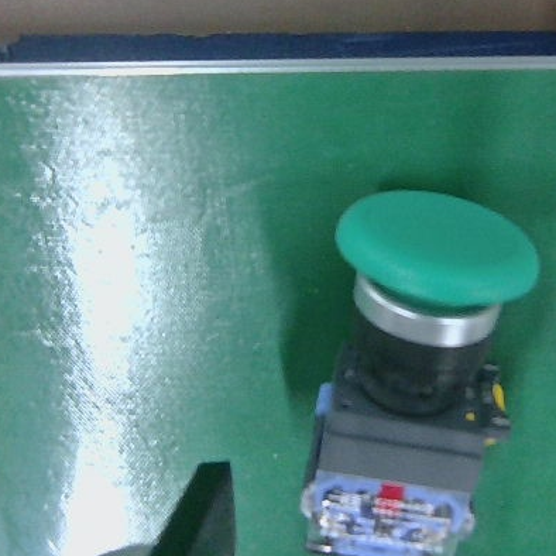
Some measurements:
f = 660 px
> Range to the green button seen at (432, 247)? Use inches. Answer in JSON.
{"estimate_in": 5.2}
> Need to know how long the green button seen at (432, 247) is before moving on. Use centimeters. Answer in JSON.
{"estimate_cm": 4.2}
